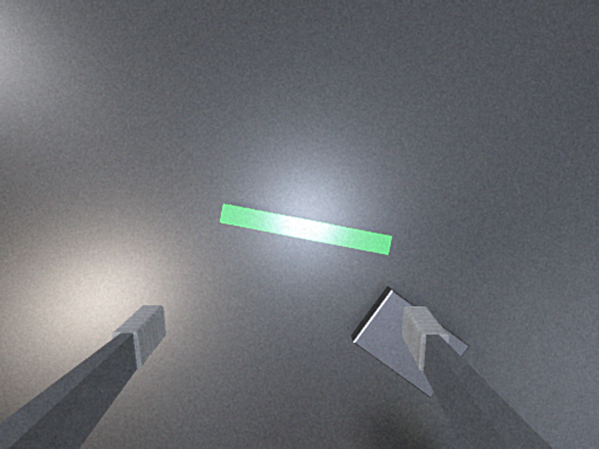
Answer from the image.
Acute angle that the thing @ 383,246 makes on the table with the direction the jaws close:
11 degrees
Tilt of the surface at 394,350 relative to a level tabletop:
0 degrees
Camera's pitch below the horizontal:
88 degrees
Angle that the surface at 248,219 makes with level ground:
0 degrees
